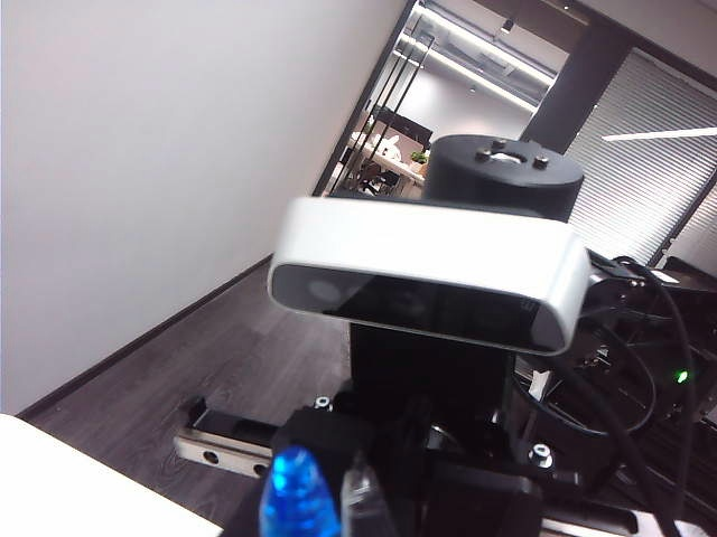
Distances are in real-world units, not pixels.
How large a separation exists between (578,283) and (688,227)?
3.192m

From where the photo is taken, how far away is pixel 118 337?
164.9 cm

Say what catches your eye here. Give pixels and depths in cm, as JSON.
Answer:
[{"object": "pen", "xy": [299, 497], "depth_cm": 8.6}]

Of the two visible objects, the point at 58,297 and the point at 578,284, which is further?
the point at 58,297

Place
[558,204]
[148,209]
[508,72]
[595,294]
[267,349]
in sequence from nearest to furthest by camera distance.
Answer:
1. [558,204]
2. [595,294]
3. [148,209]
4. [267,349]
5. [508,72]

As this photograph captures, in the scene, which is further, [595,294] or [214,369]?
[214,369]

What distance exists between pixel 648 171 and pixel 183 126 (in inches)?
99.73

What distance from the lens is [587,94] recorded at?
112.26 inches

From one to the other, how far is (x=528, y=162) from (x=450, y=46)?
3945 mm

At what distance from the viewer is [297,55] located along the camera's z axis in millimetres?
1757

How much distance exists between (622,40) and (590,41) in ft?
0.525

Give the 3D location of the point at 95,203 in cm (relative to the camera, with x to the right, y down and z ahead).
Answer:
(-62.8, -15.4, 118.0)

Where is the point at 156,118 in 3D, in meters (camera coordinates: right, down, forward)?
(-0.507, -0.364, 1.223)

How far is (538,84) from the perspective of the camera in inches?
145.18

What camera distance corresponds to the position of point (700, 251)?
9.214 feet

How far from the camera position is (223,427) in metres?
0.196

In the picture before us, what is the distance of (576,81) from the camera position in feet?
9.372

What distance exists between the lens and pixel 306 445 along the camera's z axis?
0.158m
